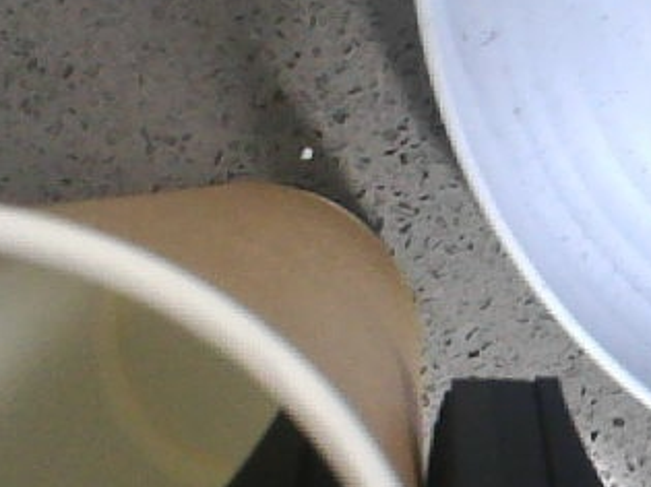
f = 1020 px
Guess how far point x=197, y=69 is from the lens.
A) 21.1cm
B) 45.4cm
A)

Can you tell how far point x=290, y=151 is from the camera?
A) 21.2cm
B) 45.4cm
A)

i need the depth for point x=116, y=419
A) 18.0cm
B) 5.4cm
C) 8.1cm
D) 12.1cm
A)

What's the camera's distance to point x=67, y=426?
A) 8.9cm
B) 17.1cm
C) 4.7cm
B)

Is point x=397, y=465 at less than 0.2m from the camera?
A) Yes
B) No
A)

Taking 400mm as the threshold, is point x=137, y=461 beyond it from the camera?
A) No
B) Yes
A)

